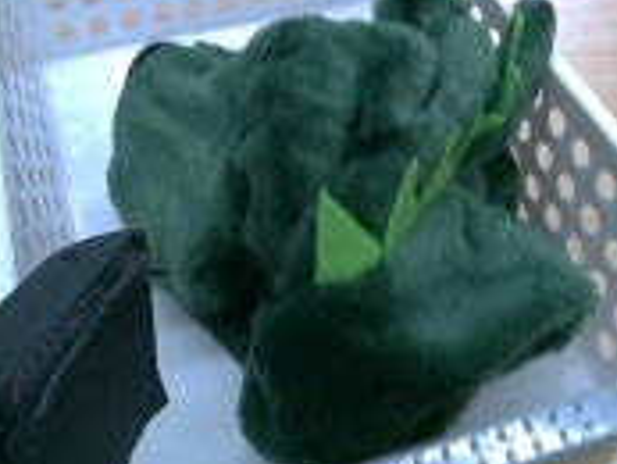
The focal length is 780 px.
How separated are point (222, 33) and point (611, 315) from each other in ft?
0.699

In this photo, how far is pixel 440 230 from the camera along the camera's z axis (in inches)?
6.96

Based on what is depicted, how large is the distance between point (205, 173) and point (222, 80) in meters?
0.030

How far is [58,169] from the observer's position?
29.7 cm

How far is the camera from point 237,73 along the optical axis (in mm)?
231

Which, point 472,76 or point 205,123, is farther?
point 205,123

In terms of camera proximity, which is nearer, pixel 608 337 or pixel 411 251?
pixel 411 251

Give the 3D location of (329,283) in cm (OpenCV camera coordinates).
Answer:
(0.5, 1.1, 16.6)

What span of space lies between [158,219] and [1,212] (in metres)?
0.052

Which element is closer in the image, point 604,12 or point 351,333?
point 351,333

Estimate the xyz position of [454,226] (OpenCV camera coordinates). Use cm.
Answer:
(3.5, -0.1, 18.2)

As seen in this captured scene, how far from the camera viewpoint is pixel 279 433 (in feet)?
0.628

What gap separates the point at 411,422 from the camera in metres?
0.170

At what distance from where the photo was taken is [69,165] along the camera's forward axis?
30.5 centimetres

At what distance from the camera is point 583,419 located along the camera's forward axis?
0.163 m

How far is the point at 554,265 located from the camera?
176 millimetres

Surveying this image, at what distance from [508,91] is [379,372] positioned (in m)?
0.093
